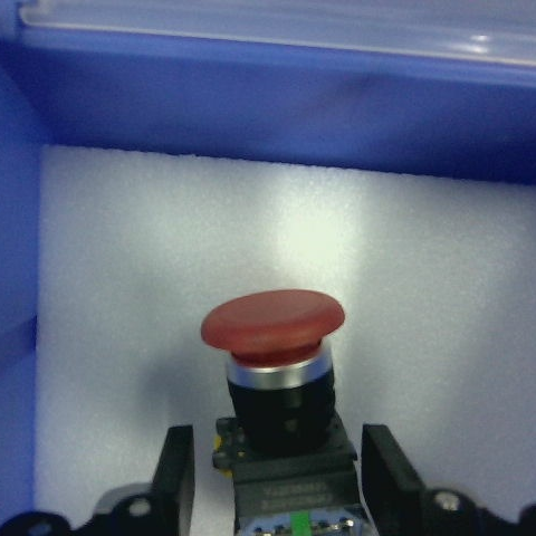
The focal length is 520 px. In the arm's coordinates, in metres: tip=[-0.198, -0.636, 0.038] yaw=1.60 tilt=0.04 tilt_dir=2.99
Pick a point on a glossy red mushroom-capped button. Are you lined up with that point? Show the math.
Glossy red mushroom-capped button: at (273, 328)
Going straight down, the gripper lands at: (277, 454)
Error right in the picture ≈ -0.002 m
Error up in the picture ≈ 0.044 m
Picture right, in the arm's axes = (cos(yaw), sin(yaw)) = (cos(1.60), sin(1.60)) = (-0.029, 1.000)
Picture up, in the arm's axes = (-sin(yaw), cos(yaw)) = (-1.000, -0.029)
Move = error right × picture right + error up × picture up = -0.002 × (-0.029, 1.000) + 0.044 × (-1.000, -0.029) = (-0.044, -0.003) m
Goal = tip + move = (-0.198, -0.636) + (-0.044, -0.003) = (-0.242, -0.639) m
Length of the move = √((-0.044)² + (-0.003)²) = 0.044 m
Lined up (within 0.02 m)? 0.044 ≥ 0.02, so no
